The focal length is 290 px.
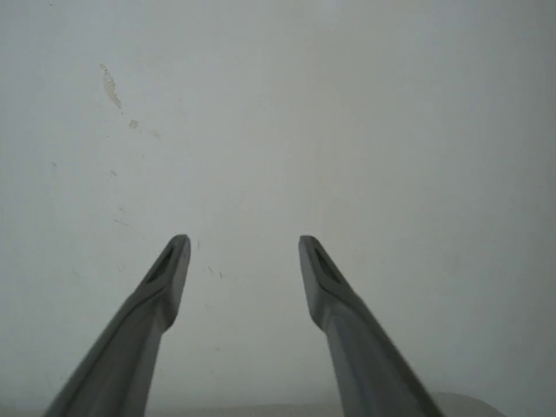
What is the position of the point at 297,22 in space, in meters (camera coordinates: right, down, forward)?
(0.033, -0.310, 0.476)

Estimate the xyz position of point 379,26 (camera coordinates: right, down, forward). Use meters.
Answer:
(0.166, -0.298, 0.479)

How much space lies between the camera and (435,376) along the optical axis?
1.861 feet

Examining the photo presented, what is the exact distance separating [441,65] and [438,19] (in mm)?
72

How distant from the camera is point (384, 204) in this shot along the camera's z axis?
52.1 centimetres

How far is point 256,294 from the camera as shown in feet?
1.763

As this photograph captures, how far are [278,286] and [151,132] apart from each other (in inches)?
14.46

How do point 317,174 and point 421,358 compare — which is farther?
point 421,358

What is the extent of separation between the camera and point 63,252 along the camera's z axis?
518 mm

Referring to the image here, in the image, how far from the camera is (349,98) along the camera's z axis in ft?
1.621

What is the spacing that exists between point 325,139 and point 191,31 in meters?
0.299

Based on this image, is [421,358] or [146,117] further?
[421,358]

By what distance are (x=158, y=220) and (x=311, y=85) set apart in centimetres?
36.4

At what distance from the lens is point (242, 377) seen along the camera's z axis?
1.833 ft

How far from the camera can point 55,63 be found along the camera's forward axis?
0.474 metres

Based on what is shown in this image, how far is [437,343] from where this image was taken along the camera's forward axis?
55.9 cm

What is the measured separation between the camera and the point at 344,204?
0.519 m

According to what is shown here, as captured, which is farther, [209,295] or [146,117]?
[209,295]

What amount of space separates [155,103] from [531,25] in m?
0.643

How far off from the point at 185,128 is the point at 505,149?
21.67 inches

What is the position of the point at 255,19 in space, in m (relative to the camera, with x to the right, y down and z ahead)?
(-0.039, -0.319, 0.474)
